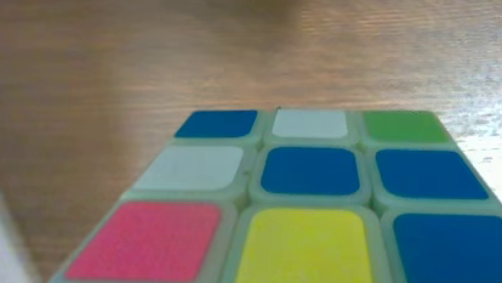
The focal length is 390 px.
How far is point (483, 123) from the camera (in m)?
0.16
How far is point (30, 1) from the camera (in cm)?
15.7
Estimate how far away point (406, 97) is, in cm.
15.6
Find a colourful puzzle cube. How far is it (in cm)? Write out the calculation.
Location: (306, 270)
Edges: (227, 262), (387, 262)
Apparent size = 387 − 227 = 160 px
Physical size ≈ 2.2 cm
Distance = focal length × physical size ÷ apparent size = 390 × 2.2 ÷ 160 = 5.4 cm
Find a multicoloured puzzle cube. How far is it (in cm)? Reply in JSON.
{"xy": [300, 214], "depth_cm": 6.2}
